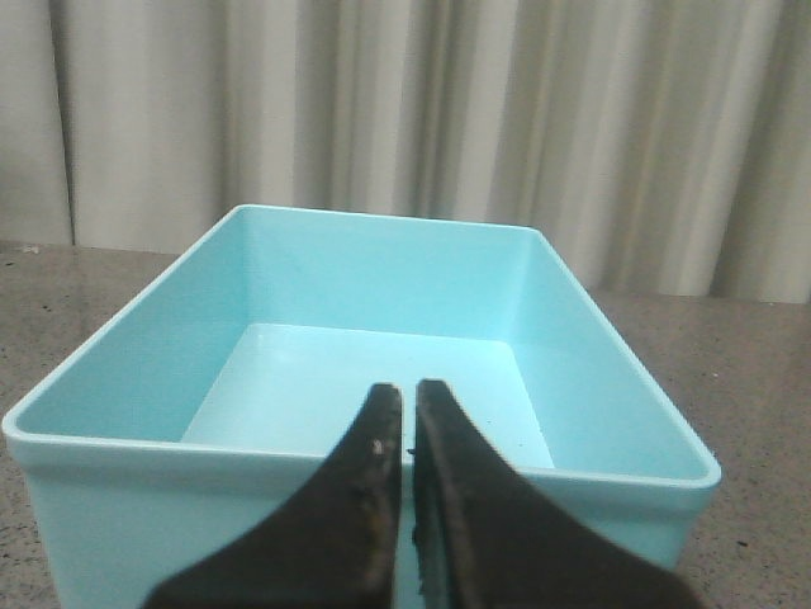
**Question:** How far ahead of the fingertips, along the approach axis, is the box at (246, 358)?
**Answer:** Something like 12.5 in.

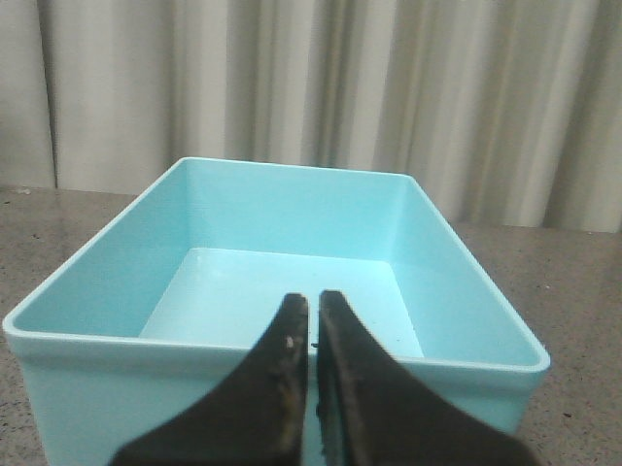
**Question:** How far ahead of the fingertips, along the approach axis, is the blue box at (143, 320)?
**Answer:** Something like 9.0 in.

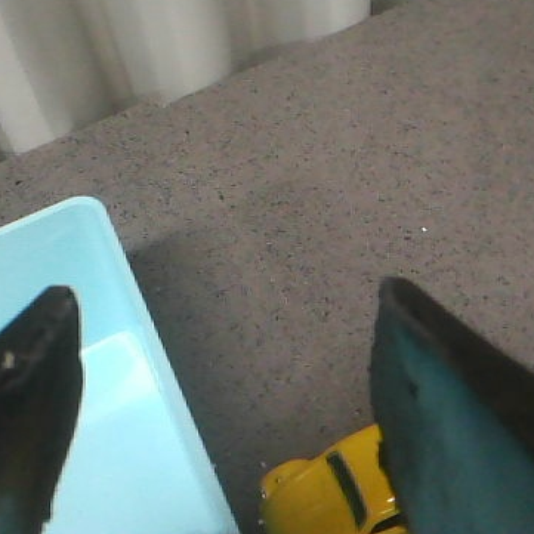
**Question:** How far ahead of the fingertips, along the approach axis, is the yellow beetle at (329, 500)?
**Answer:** Something like 4.6 in.

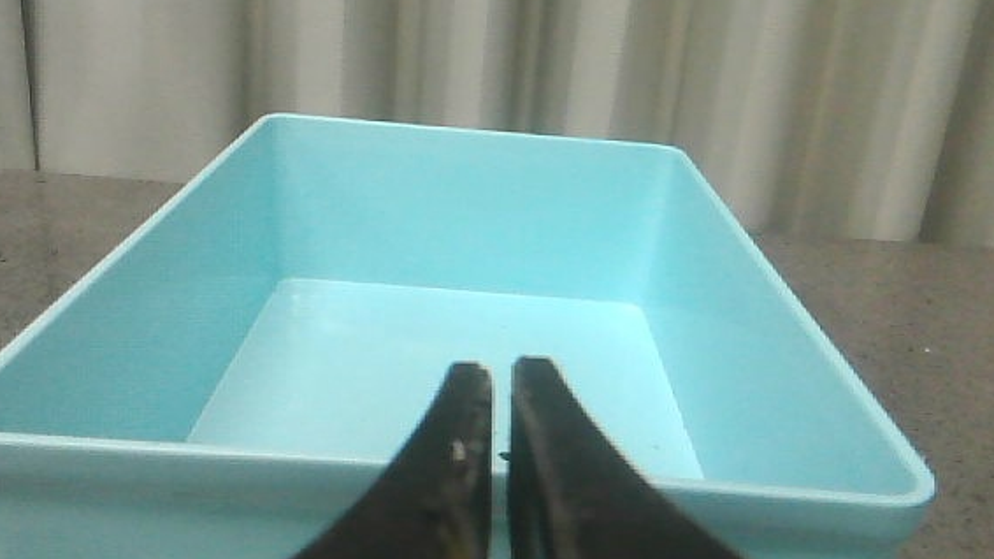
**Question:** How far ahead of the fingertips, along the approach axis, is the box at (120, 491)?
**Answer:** Something like 3.0 in.

